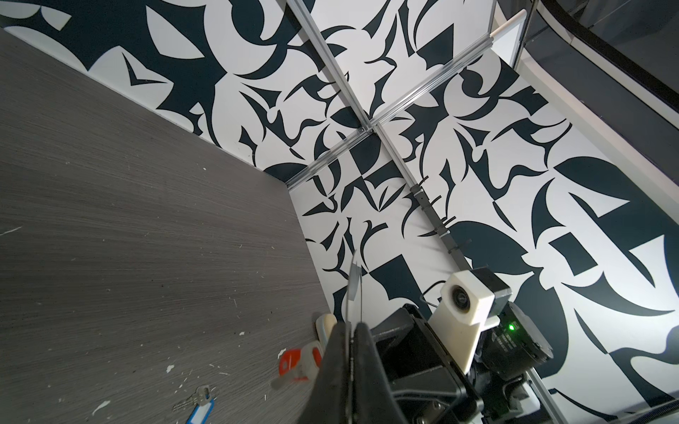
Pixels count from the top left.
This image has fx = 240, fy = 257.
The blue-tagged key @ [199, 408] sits 34.0cm from the camera.
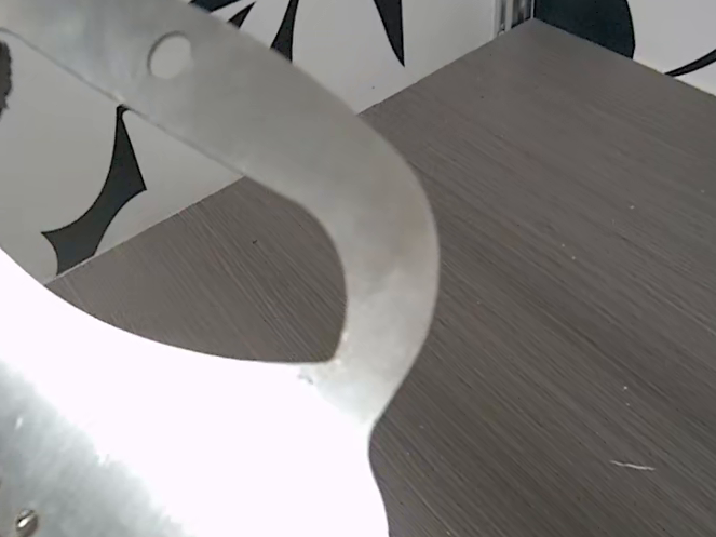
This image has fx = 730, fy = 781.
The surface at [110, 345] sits 11.2cm from the camera.
